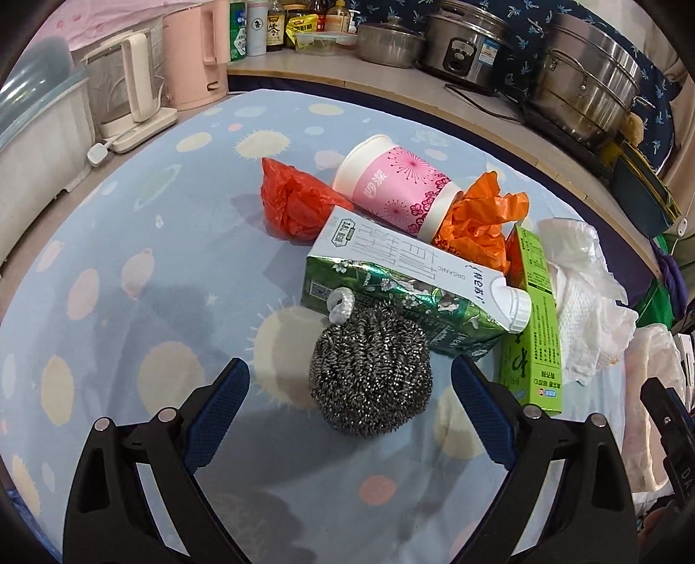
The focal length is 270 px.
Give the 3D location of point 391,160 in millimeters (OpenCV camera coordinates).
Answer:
(32, -91, 184)

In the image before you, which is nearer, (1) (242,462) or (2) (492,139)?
(1) (242,462)

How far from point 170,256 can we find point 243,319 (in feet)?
0.269

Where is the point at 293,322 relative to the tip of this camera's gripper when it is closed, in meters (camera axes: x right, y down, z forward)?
(-0.032, -0.010, 0.025)

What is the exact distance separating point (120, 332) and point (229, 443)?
106 mm

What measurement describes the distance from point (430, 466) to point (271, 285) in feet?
0.485

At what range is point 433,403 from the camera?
14.0 cm

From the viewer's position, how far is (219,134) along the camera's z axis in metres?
0.269

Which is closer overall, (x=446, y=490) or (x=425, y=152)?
(x=446, y=490)

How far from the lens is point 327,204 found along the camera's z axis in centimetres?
16.2

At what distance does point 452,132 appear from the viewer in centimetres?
36.2

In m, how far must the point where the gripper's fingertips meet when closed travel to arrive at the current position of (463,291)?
0.067

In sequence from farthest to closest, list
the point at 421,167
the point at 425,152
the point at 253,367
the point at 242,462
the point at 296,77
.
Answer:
the point at 296,77 > the point at 425,152 > the point at 421,167 > the point at 253,367 > the point at 242,462

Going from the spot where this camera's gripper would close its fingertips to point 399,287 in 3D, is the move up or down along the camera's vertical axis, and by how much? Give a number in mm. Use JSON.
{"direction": "up", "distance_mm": 32}

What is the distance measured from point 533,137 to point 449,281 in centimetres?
51.8

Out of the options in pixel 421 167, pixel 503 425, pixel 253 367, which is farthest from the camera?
pixel 421 167

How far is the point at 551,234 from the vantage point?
0.561ft

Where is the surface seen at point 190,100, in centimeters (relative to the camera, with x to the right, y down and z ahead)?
(-32.4, -37.2, 38.0)

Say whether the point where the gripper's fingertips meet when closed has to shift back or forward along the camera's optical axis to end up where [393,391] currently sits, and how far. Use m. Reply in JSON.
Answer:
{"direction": "back", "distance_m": 0.033}

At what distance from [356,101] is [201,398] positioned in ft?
1.582

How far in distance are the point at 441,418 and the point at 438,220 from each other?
0.127 m

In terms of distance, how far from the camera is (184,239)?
17.7 cm

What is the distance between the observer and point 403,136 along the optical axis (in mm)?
313

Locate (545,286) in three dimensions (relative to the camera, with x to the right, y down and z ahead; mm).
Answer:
(139, 3, 152)

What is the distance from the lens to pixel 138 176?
0.705 ft

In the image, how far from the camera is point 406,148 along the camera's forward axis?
0.293 m

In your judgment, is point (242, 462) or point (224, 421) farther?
point (242, 462)
